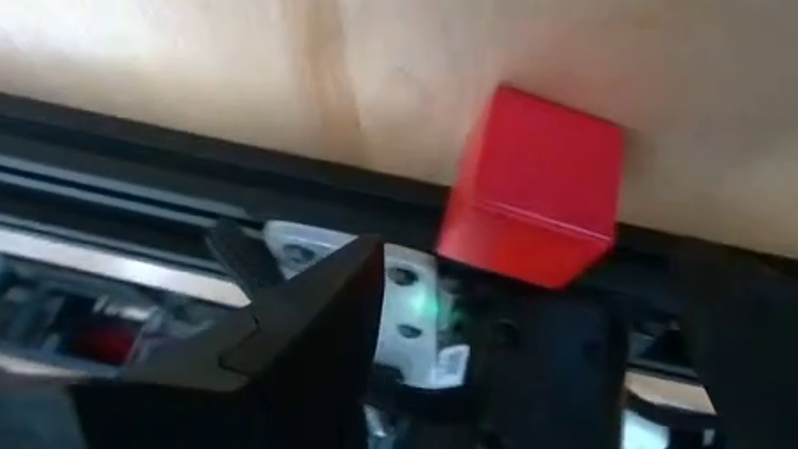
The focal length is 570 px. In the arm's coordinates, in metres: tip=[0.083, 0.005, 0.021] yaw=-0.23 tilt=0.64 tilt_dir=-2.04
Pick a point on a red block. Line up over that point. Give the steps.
Red block: at (534, 195)
Spot straight below the gripper: (531, 238)
Offset right in the picture ≈ -0.001 m
Offset up in the picture ≈ 0.008 m
Picture right, in the arm's axes = (cos(yaw), sin(yaw)) = (cos(-0.23), sin(-0.23)) = (0.974, -0.228)
Picture up, in the arm's axes = (-sin(yaw), cos(yaw)) = (0.228, 0.974)
Move = offset right * picture right + offset up * picture up = -0.001 * (0.974, -0.228) + 0.008 * (0.228, 0.974) = (0.001, 0.008) m
Goal = tip + move = (0.083, 0.005) + (0.001, 0.008) = (0.084, 0.013) m
Length of the move = sqrt(0.001^2 + 0.008^2) = 0.008 m
Lined up already (within 0.02 m)? 0.008 < 0.02, so yes
